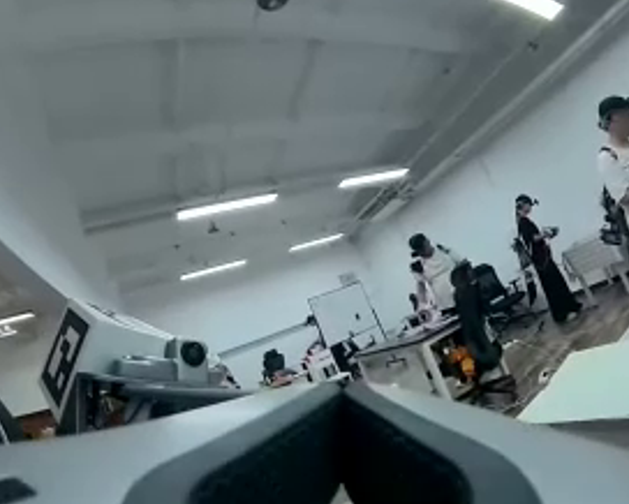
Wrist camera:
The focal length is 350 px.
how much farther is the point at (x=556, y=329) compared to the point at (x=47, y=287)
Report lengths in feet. 2.1 feet
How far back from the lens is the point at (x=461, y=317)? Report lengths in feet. 9.0 feet
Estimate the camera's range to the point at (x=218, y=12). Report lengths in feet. 9.1 feet
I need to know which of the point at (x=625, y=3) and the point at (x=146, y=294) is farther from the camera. The point at (x=146, y=294)
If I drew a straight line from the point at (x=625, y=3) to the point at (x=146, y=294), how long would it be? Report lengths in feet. 28.8 feet
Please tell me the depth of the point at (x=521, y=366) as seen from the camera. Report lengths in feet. 10.3 feet
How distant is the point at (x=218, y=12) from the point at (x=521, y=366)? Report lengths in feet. 14.9 feet
